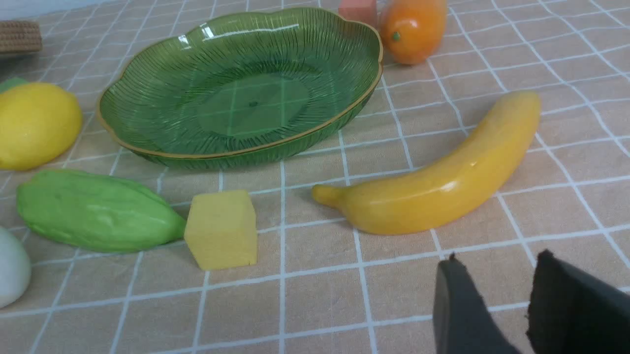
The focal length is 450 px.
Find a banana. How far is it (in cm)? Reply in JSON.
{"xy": [443, 187], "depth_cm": 26.3}
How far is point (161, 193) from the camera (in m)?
0.344
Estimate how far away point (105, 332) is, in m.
0.260
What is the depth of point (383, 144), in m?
0.351
